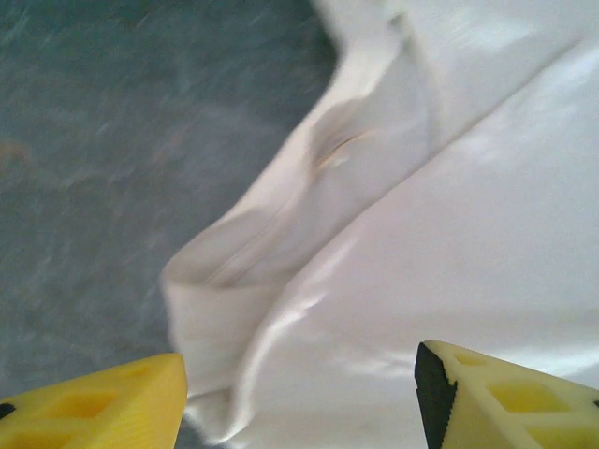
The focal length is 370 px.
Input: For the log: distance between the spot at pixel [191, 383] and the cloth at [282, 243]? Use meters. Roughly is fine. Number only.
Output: 0.08
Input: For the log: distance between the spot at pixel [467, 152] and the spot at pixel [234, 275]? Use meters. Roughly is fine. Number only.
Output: 0.12
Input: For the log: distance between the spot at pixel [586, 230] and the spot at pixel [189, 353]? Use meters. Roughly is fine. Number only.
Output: 0.20
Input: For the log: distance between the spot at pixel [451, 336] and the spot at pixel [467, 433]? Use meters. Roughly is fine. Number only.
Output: 0.12
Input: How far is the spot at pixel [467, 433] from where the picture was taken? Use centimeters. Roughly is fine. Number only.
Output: 7
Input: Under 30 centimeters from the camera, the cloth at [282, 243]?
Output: yes
